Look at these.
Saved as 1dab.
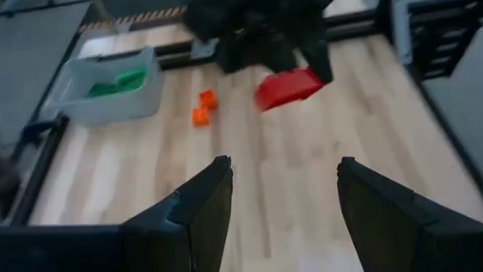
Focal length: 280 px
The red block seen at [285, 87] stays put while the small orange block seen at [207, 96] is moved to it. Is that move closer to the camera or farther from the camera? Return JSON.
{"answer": "closer"}
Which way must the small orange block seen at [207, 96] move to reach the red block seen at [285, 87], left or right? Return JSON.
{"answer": "right"}
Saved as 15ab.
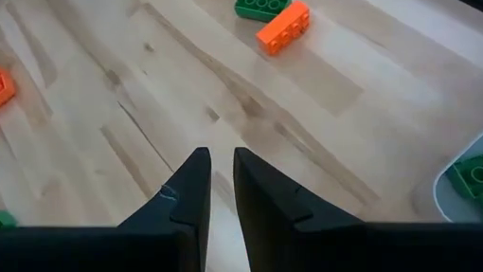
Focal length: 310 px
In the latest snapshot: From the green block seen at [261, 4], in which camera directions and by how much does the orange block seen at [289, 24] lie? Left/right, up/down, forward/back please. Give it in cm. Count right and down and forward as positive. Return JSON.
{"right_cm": 2.3, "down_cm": 3.7, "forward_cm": -4.1}
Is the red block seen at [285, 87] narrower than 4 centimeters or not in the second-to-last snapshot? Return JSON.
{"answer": true}
